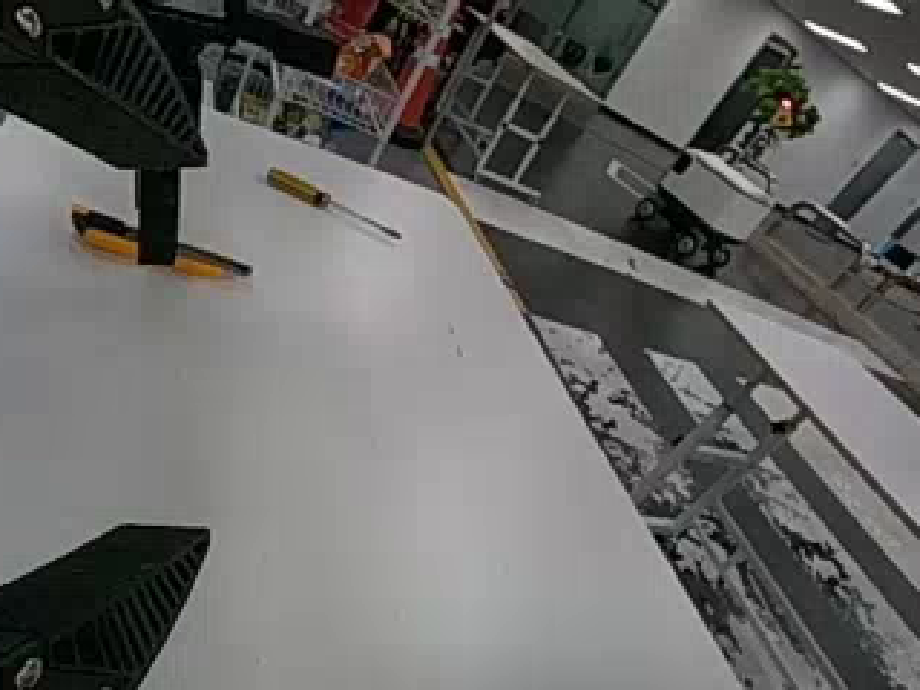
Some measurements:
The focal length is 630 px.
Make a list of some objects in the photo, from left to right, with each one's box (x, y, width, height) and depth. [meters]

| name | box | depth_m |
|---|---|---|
| yellow screwdriver | [267, 167, 135, 72] | 0.757 |
| white wire basket | [279, 66, 121, 72] | 1.503 |
| white metal frame | [443, 63, 129, 138] | 4.074 |
| green potted plant | [739, 63, 83, 98] | 6.209 |

